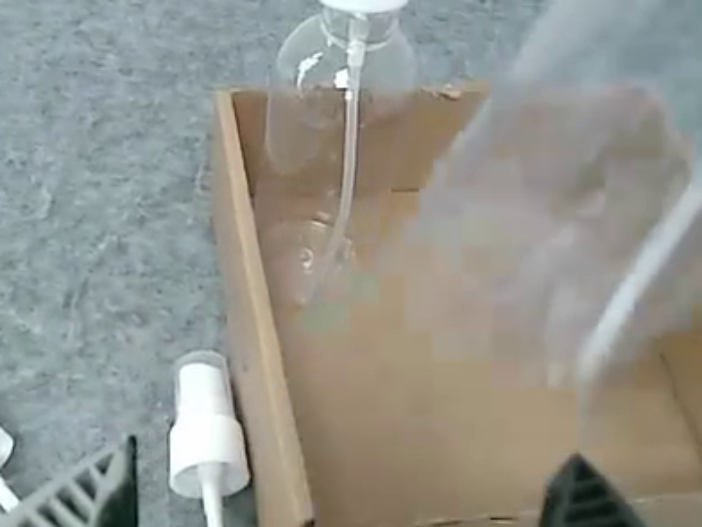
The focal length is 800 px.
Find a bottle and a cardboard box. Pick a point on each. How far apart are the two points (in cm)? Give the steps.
Bottle: at (346, 70), depth ≈ 23.6 cm
Cardboard box: at (405, 461), depth ≈ 27.3 cm
Difference across the image ≈ 12.2 cm
Depth difference = 27.3 − 23.6 = 3.7 cm
Total distance = √(difference across the image² + depth difference²) = √(12.2² + 3.7²) = 12.7 cm
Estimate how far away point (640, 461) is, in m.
0.277
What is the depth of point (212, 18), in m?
0.419
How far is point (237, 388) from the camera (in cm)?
27.1
